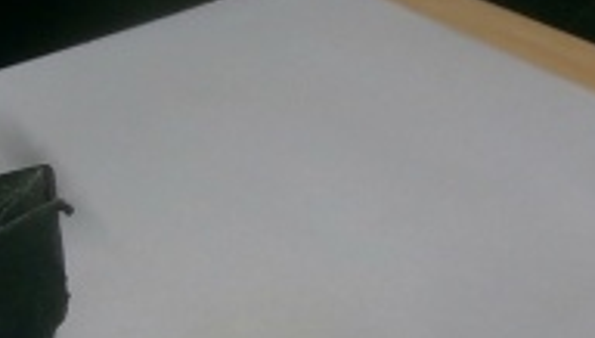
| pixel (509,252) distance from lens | 35.7 centimetres |
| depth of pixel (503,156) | 42.4 centimetres |
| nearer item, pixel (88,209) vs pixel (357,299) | Pixel (357,299) |
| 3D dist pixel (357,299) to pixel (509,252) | 8.7 centimetres |
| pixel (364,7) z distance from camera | 61.6 centimetres |
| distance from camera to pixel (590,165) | 41.1 centimetres |
